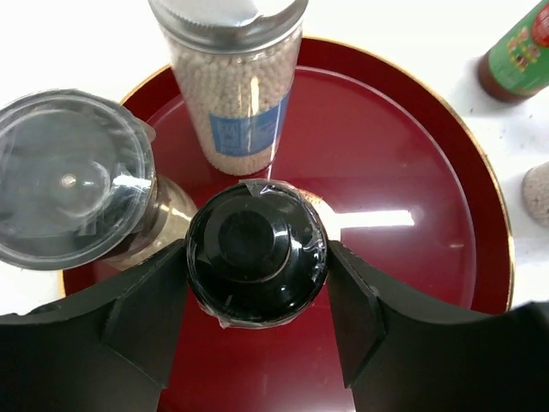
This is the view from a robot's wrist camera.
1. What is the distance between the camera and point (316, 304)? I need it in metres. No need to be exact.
Around 0.23m
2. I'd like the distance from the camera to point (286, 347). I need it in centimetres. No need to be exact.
Around 23cm
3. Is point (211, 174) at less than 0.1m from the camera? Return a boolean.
False
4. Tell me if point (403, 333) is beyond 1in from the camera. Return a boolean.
True
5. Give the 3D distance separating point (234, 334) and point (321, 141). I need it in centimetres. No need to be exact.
Around 16cm
